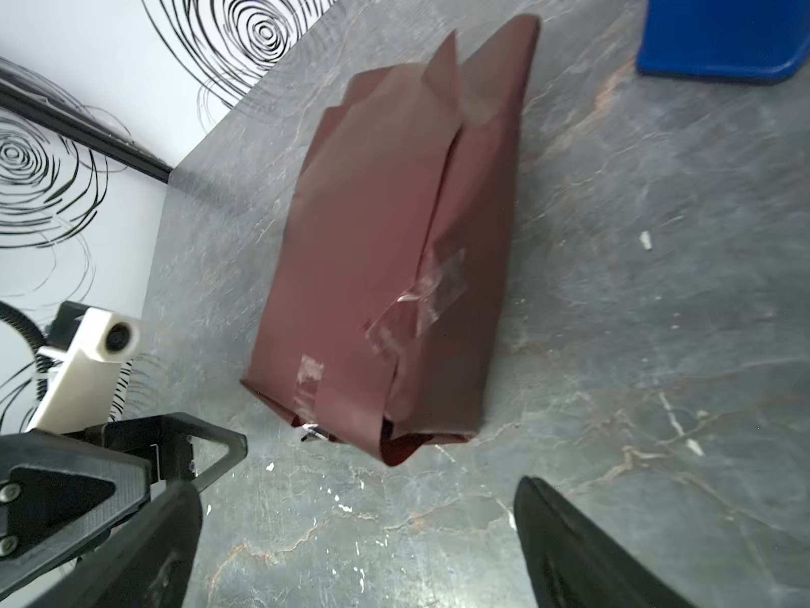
Quick check: fingertips to the dispenser located at column 732, row 37, along the approach axis, how far? I need it in inches.
Around 4.5 inches forward.
how much do we shift the wrist sideways to center the fingers on the dispenser located at column 732, row 37
I need it in inches.
About 6.2 inches right.
Up or down, and how much, to bring the fingers in line with the paper located at column 386, row 263 in the wrist camera picture? I need it in inches.
Nudge it 1.2 inches up.
left or right to line up w/ the paper located at column 386, row 263?
Right for the paper located at column 386, row 263.
